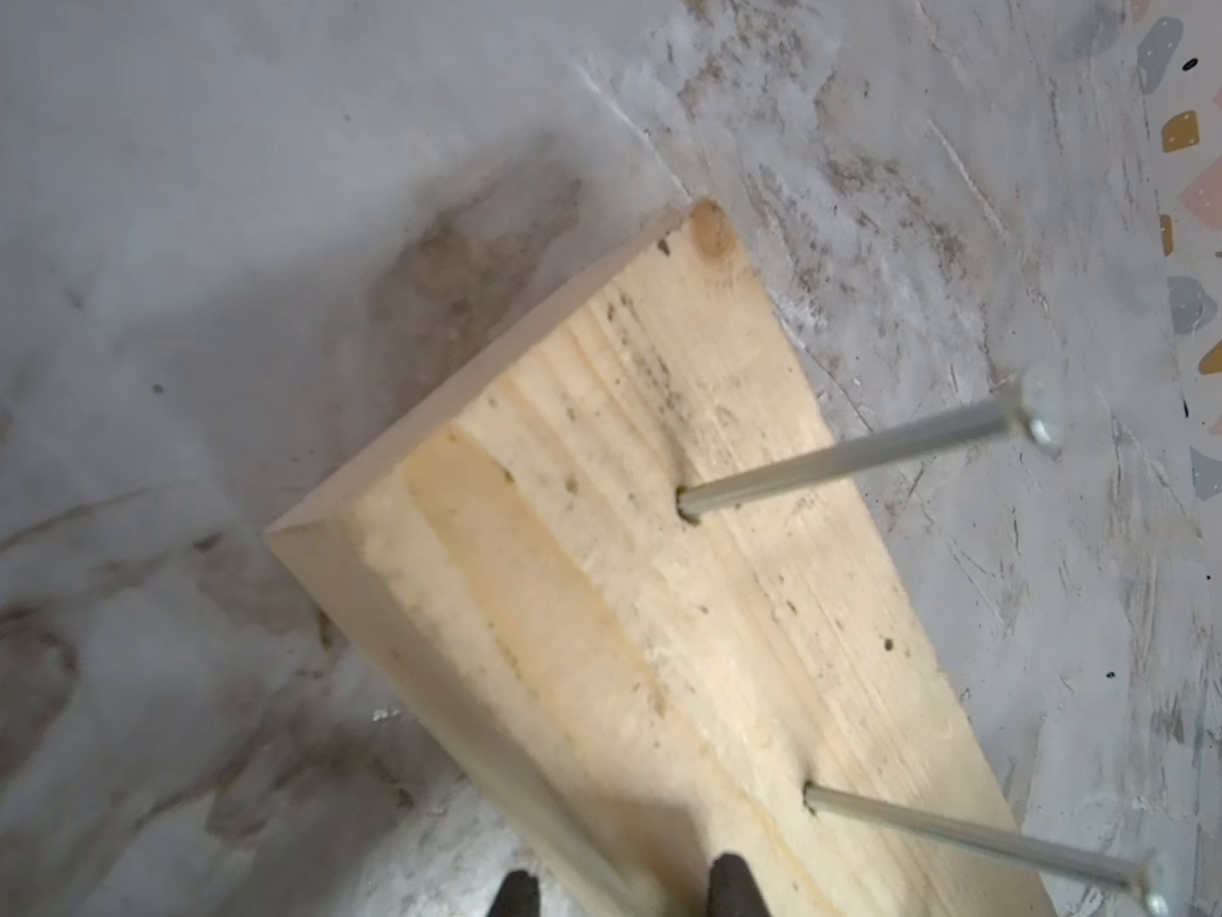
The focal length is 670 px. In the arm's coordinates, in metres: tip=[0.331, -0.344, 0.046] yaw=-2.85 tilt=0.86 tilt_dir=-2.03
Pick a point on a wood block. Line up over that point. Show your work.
Wood block: pixel (647, 667)
Spot straight below the gripper: (600, 905)
Gap right in the image ~ 0.000 m
Gap up in the image ~ 0.031 m
Image right, in the arm's axes = (cos(yaw), sin(yaw)) = (cos(-2.85), sin(-2.85)) = (-0.958, -0.287)
Image up, in the arm's axes = (-sin(yaw), cos(yaw)) = (0.287, -0.958)
Move = gap right * image right + gap up * image up = 0.000 * (-0.958, -0.287) + 0.031 * (0.287, -0.958) = (0.009, -0.030) m
Target = tip + move = (0.331, -0.344) + (0.009, -0.030) = (0.340, -0.374) m
Length of the move = sqrt(0.009**2 + (-0.030)**2) = 0.031 m
Lined up before moving (within 0.02 m)? 0.031 >= 0.02, so no
